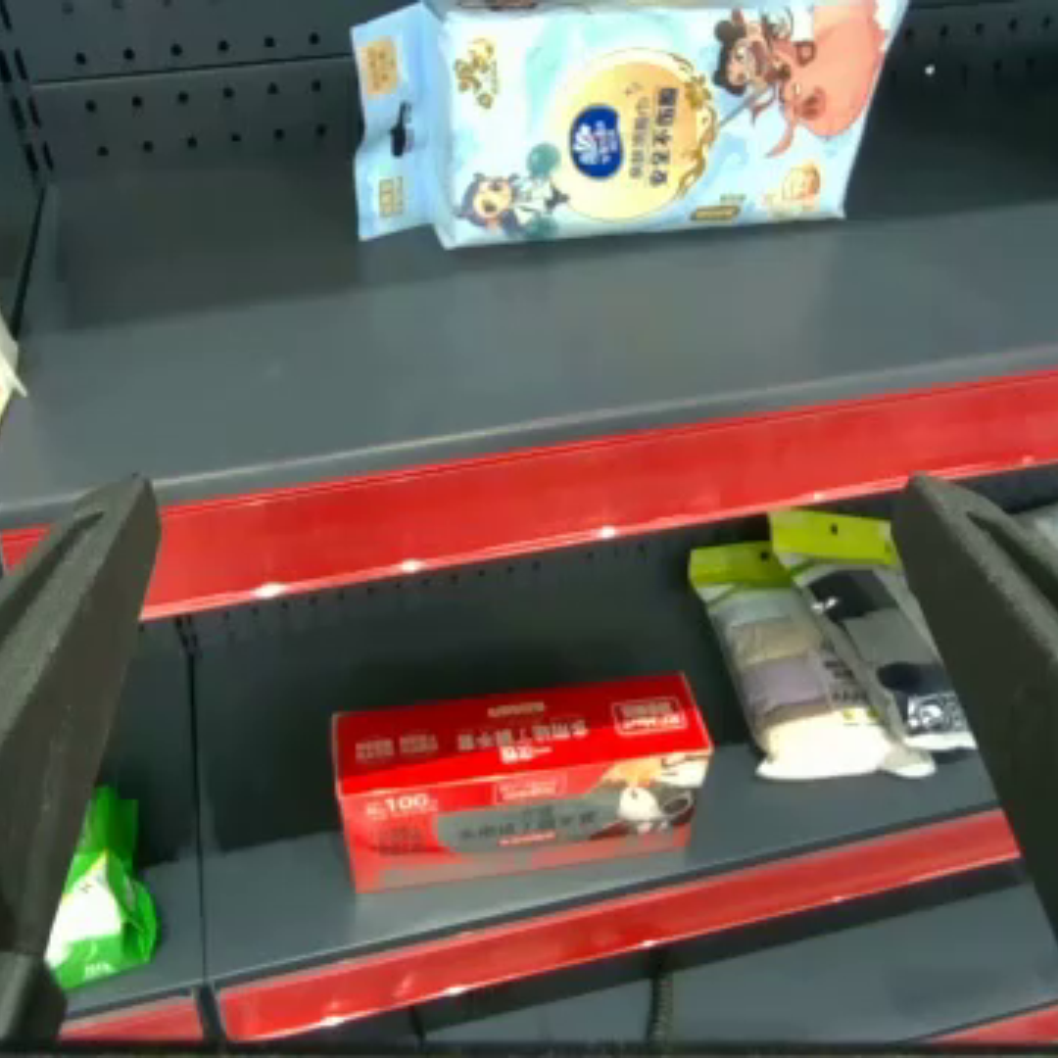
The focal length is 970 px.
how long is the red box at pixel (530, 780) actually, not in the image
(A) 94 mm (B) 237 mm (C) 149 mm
B
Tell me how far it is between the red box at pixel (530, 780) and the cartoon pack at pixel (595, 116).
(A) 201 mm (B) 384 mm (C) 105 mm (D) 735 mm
B
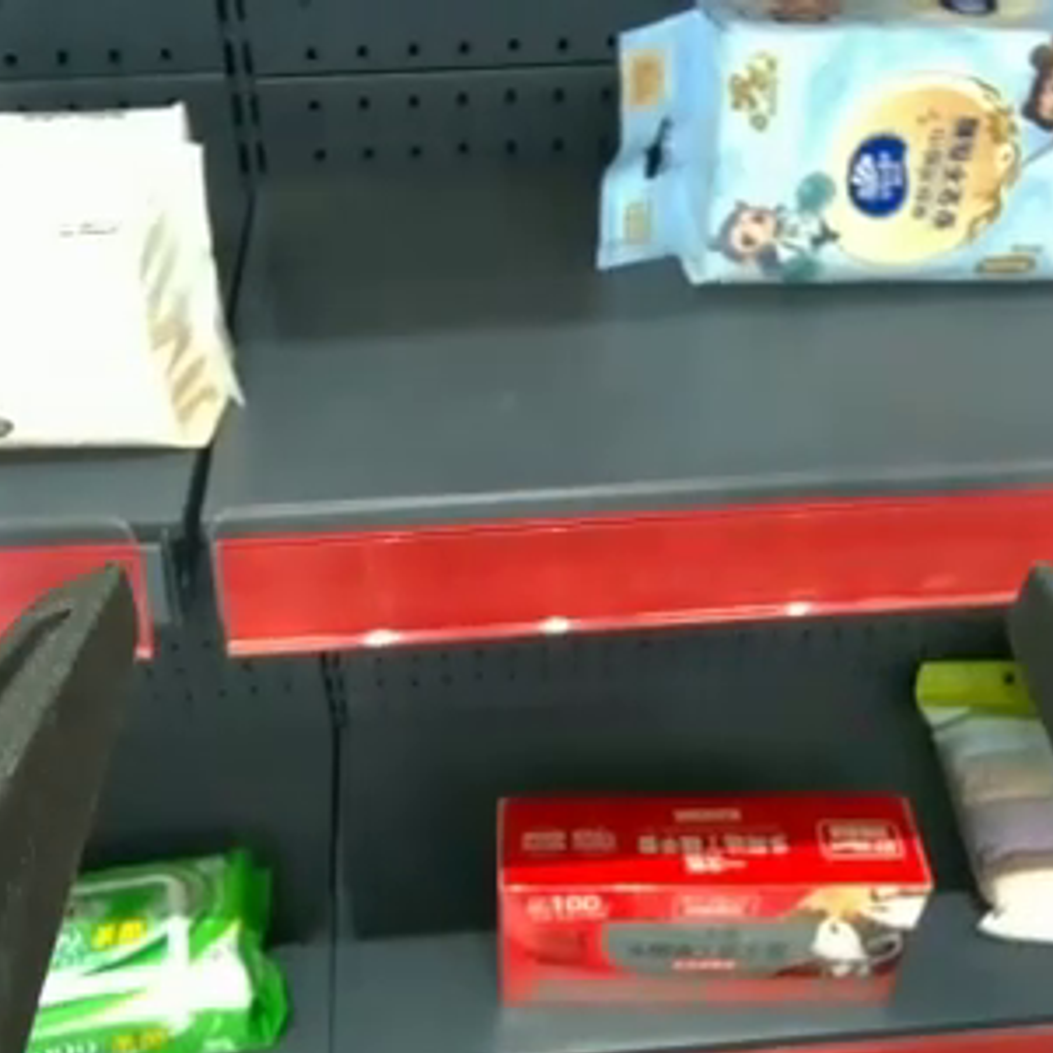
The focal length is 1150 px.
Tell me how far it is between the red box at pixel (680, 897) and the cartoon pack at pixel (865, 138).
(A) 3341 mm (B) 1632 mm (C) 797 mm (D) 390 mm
D
